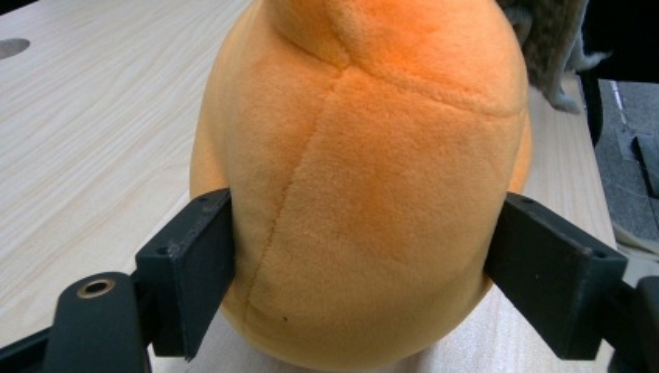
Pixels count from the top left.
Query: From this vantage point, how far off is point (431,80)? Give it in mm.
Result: about 62 millimeters
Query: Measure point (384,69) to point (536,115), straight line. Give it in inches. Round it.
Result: about 9 inches
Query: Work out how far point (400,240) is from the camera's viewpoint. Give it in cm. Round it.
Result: about 7 centimeters
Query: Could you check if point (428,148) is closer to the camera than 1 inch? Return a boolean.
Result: false
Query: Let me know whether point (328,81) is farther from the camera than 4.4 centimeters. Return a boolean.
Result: true
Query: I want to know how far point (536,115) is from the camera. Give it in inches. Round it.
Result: about 9 inches
